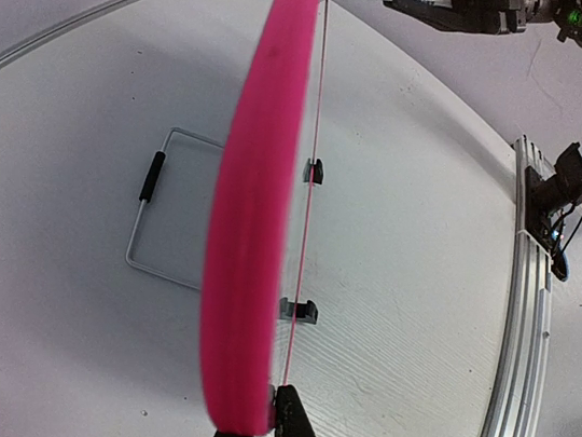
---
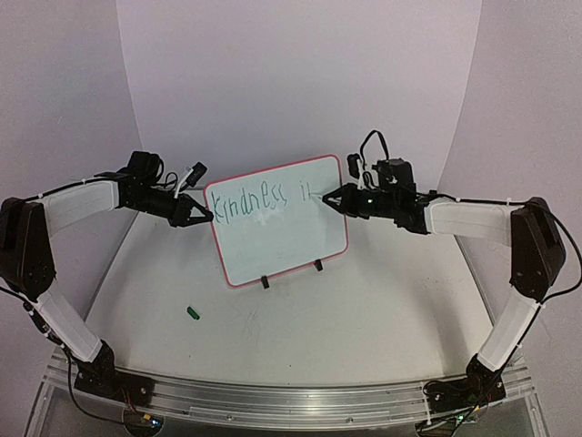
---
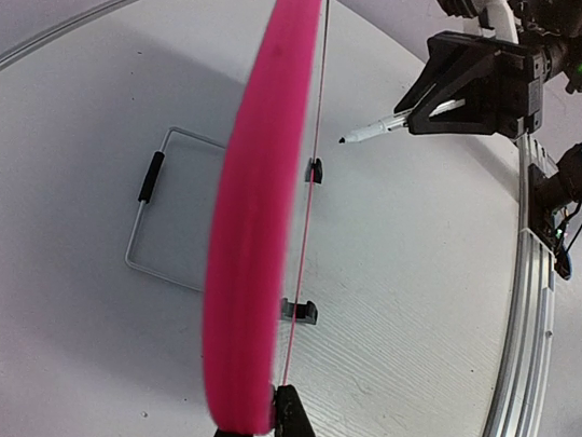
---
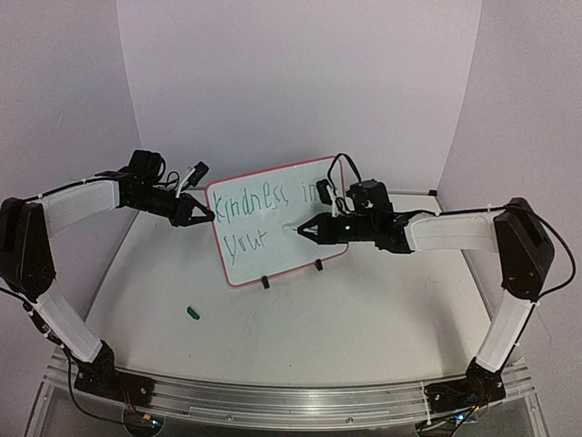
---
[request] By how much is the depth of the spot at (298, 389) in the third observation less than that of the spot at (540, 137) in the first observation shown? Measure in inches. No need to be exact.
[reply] 15 inches
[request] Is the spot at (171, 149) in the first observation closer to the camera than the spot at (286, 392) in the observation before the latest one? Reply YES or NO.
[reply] NO
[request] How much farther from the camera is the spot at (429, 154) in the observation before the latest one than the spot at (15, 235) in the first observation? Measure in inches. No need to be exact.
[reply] 11 inches
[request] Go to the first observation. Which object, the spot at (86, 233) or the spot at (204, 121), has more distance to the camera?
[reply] the spot at (204, 121)
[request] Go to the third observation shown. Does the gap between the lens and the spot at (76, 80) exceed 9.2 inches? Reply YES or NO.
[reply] YES
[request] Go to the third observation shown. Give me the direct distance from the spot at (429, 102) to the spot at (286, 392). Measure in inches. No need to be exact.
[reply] approx. 8 inches
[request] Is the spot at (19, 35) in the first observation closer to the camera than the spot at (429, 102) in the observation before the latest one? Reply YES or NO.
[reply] NO
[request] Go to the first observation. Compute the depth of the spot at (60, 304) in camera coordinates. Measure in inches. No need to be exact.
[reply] approx. 10 inches
